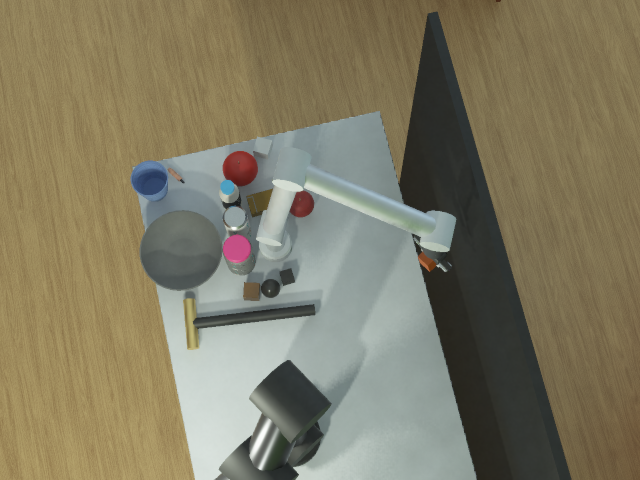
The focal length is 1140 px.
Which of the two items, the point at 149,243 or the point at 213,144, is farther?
the point at 213,144

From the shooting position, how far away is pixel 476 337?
2.54 meters

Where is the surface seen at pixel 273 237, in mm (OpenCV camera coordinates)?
(-97, -5, 2383)

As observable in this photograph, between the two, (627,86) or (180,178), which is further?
(627,86)

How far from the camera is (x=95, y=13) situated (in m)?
3.51

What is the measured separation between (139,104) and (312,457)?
56.19 inches

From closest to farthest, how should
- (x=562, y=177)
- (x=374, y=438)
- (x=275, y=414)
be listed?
(x=275, y=414) → (x=374, y=438) → (x=562, y=177)

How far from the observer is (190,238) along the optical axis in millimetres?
2570

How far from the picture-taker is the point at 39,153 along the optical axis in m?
3.40

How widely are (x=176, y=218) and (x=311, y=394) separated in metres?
0.74

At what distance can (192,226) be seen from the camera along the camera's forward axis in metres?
2.56

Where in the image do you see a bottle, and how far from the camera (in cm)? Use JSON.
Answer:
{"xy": [229, 194], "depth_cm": 247.6}

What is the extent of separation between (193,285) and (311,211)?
0.31 m

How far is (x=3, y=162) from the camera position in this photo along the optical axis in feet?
11.12

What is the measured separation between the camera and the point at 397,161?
3.37 meters

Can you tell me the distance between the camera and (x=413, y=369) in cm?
249.0

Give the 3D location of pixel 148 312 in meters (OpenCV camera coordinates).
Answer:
(-0.490, 0.207, 3.266)

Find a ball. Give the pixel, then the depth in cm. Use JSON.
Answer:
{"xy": [270, 288], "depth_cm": 249.8}

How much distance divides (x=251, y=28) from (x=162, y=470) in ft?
4.41
